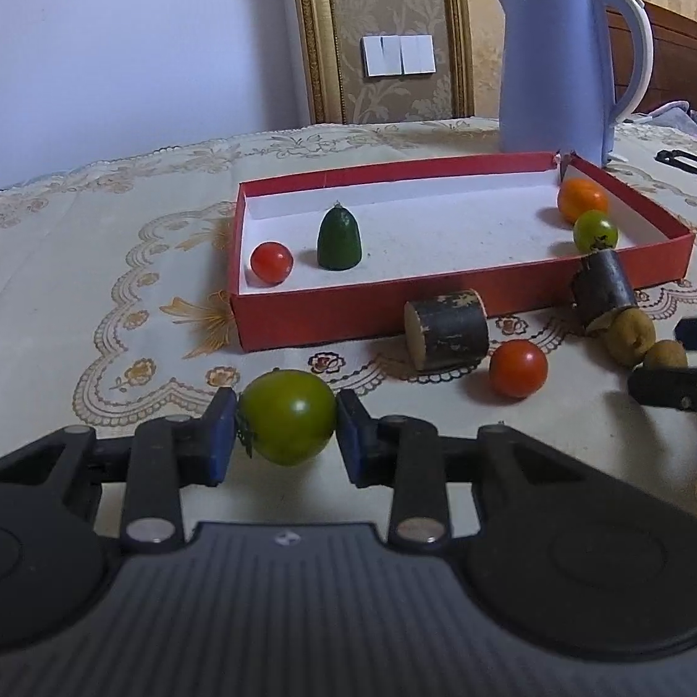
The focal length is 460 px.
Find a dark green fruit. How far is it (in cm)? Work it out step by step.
Pixel: (338, 245)
Edges: (339, 203), (339, 270)
Apparent span = 270 − 203 = 67 px
Actual span ≈ 4.3 cm
Depth = focal length × actual span / apparent span = 460 × 4.3 / 67 = 29.5 cm
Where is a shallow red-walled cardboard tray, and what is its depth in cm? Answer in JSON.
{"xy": [297, 317], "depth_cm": 22.9}
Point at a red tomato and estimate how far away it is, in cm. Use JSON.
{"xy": [516, 371], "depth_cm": 18.0}
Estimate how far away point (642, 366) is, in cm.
16.3
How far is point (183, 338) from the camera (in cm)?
25.7
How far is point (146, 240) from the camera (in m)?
0.391
